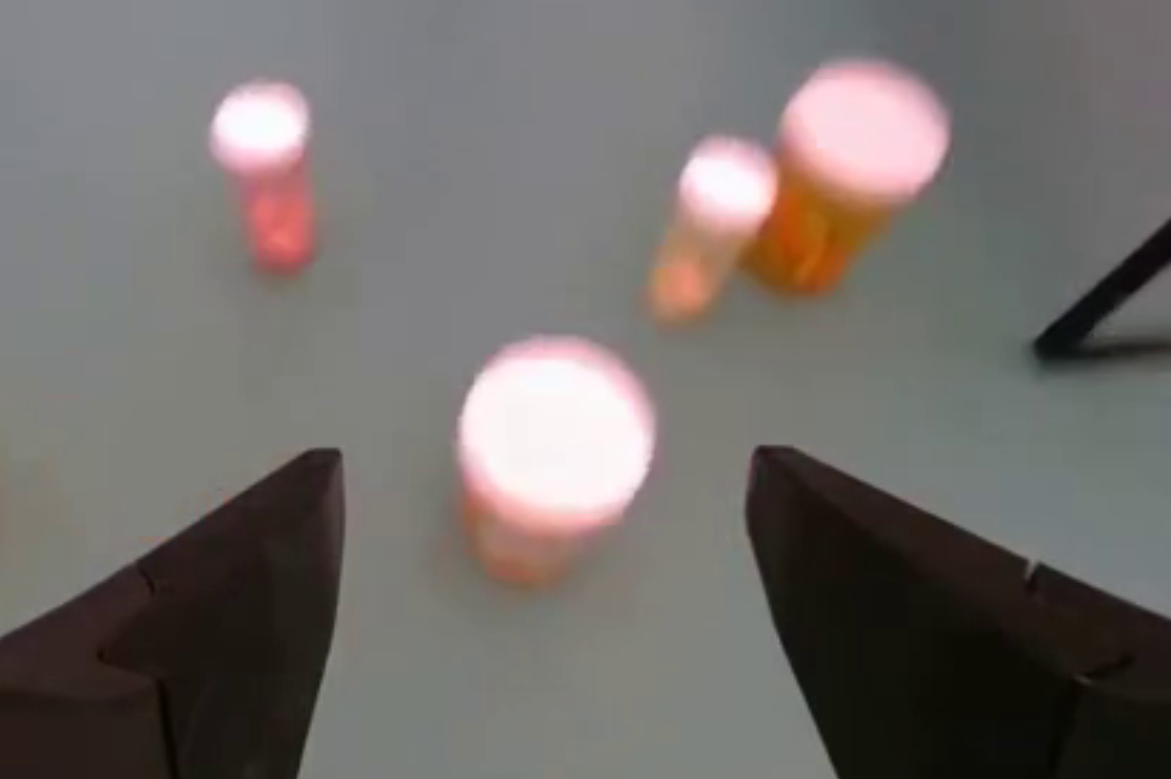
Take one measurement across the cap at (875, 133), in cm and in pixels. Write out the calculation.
Actual span ≈ 4.5 cm
Opposite edges: (804, 86), (934, 173)
Span in pixels = √((934 - 804)² + (173 - 86)²) = 156 px
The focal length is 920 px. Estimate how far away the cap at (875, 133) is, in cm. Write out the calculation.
Distance from the camera = focal length · actual span / span in pixels = 920 · 4.5 / 156 = 26.5 cm
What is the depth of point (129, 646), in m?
0.061
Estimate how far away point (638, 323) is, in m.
0.305
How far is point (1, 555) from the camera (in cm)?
25.6
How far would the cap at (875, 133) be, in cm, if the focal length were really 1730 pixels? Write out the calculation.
Distance from the camera = focal length · actual span / span in pixels = 1730 · 4.5 / 156 = 49.9 cm
